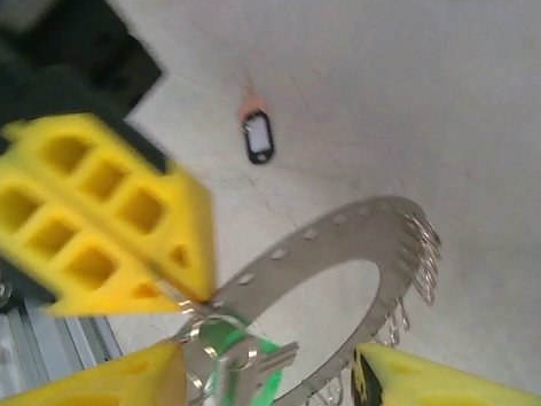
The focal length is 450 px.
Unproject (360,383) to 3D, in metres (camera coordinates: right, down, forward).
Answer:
(0.017, 0.034, 0.085)

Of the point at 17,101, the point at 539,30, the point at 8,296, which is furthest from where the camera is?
the point at 8,296

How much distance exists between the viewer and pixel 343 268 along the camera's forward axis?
0.285 m

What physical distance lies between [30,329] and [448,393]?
373mm

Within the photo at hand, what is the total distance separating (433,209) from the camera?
0.279 metres

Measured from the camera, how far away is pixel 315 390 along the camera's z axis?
0.251m

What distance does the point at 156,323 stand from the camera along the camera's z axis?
0.318 m

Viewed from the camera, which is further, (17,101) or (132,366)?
(17,101)

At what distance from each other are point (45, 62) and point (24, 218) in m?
0.054

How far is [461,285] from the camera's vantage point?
256 millimetres

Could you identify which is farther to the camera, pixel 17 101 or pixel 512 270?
pixel 512 270

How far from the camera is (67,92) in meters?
0.113

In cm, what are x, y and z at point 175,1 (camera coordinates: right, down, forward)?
(-10.0, -21.4, 47.1)

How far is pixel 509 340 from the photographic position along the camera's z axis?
236 millimetres

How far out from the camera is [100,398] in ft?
0.230

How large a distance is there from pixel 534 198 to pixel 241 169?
19.6 cm

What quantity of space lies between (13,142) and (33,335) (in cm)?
30.1

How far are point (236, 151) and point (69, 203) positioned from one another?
24.9 cm

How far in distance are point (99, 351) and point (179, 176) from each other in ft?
0.856

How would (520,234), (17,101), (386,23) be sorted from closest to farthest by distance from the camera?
(17,101) < (520,234) < (386,23)

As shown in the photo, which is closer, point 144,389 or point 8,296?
point 144,389

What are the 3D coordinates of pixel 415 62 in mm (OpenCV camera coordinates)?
(105, -102, 328)

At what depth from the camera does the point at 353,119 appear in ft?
1.076
